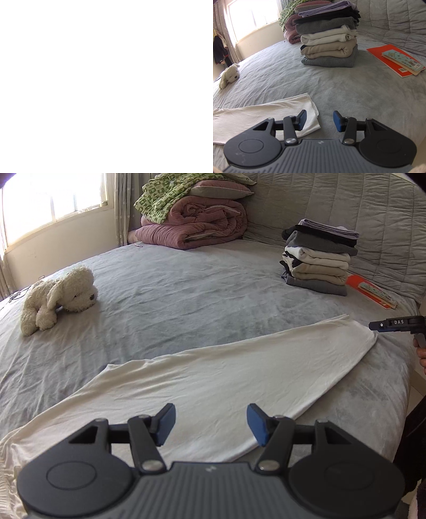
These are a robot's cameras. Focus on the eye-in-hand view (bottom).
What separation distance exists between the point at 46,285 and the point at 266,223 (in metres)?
1.121

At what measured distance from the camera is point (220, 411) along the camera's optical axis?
0.729ft

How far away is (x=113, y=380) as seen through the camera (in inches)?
9.90

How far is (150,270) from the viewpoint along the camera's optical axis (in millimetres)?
644

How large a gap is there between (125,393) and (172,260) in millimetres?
672

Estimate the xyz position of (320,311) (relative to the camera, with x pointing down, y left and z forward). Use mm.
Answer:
(-115, -256, 402)

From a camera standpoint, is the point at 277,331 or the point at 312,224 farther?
the point at 312,224

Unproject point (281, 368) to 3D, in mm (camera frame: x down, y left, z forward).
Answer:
(11, -102, 272)

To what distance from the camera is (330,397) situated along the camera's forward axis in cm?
23.2

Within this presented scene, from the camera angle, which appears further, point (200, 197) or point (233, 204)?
point (233, 204)

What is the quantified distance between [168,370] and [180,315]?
160mm

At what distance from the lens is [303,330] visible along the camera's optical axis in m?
0.341

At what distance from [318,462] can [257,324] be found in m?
0.324

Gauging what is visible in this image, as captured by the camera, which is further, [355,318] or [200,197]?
[200,197]

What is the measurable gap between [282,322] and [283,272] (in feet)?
1.191

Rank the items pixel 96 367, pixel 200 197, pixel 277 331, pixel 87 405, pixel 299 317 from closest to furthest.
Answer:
1. pixel 87 405
2. pixel 96 367
3. pixel 277 331
4. pixel 299 317
5. pixel 200 197

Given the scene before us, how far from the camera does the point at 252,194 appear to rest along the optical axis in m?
0.898

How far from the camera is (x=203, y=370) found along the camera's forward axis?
0.271 meters

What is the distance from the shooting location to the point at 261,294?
1.515 ft

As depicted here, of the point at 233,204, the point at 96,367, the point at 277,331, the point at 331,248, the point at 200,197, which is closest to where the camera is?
the point at 96,367

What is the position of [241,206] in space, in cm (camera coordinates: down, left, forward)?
(-94.3, -18.8, 93.1)

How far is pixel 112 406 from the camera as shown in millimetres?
227

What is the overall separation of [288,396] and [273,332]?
140 mm
